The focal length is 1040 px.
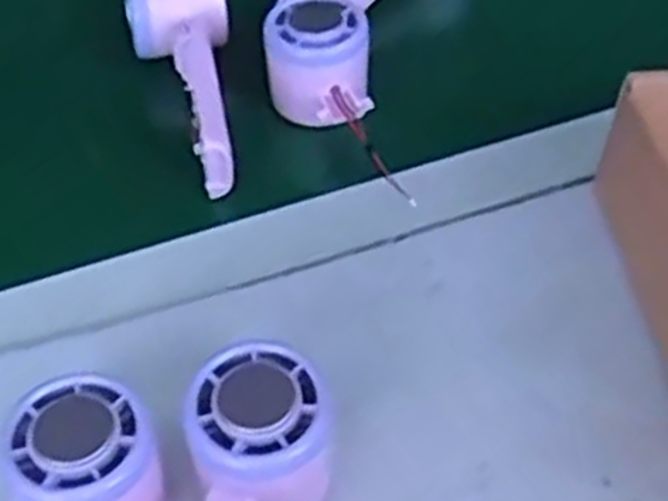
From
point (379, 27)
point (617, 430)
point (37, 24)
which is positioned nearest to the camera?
point (617, 430)

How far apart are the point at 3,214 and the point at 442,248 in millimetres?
620

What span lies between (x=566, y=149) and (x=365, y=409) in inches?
7.64

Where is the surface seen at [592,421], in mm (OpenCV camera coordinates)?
(109, 72, 443)

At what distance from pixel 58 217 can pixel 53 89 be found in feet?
0.415

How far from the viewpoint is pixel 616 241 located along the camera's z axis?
0.491m

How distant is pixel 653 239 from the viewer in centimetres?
46.1

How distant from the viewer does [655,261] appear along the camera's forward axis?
46.1cm

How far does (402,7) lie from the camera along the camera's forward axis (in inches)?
29.03

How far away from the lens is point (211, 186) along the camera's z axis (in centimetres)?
54.0

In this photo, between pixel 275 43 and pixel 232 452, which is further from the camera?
pixel 275 43

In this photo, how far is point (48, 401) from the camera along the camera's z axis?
15.20 inches

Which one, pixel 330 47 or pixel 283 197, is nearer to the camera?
pixel 330 47

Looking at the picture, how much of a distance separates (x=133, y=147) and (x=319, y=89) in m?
0.539

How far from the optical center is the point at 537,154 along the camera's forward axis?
55.0 centimetres

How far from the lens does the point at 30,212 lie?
1017mm

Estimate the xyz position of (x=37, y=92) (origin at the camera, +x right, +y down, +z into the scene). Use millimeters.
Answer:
(-286, -152, 993)

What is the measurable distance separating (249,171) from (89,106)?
173 millimetres

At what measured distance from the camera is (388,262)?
0.499m

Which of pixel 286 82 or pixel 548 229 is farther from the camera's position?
pixel 286 82

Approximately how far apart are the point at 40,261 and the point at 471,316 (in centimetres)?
65.6

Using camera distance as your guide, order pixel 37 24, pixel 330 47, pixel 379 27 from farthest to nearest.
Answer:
1. pixel 37 24
2. pixel 379 27
3. pixel 330 47

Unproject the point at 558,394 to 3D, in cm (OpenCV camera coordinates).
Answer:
(9.7, 6.2, 45.3)
